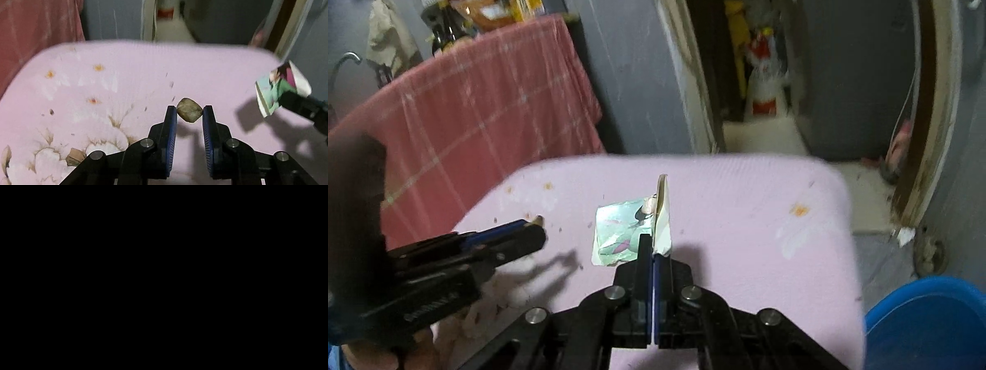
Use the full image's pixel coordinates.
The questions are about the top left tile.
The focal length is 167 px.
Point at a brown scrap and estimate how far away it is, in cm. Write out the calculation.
Location: (189, 114)
Opposite edges: (179, 101), (198, 119)
Apparent size = √((198 − 179)² + (119 − 101)²) = 26 px
True size ≈ 2.0 cm
Depth = focal length × true size / apparent size = 167 × 2.0 / 26 = 12.8 cm
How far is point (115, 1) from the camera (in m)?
0.501
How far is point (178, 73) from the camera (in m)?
0.214
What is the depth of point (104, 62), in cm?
19.4
